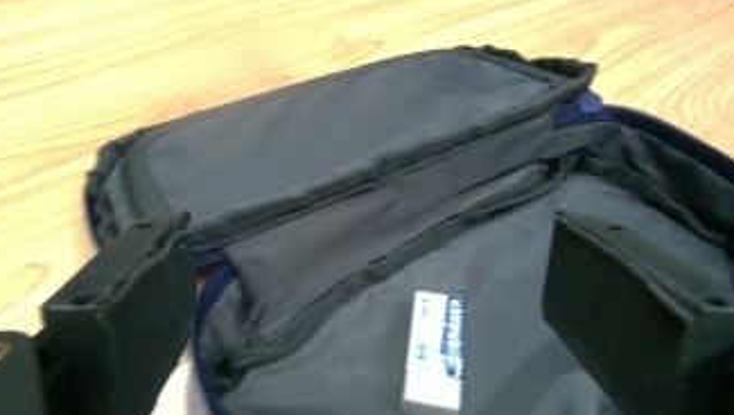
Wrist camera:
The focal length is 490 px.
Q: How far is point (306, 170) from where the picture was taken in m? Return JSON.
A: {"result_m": 0.178}
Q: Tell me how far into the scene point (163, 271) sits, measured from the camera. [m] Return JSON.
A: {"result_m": 0.085}
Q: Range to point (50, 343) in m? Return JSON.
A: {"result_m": 0.067}
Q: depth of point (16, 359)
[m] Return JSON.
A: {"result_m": 0.060}
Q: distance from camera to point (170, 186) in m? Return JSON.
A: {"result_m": 0.176}
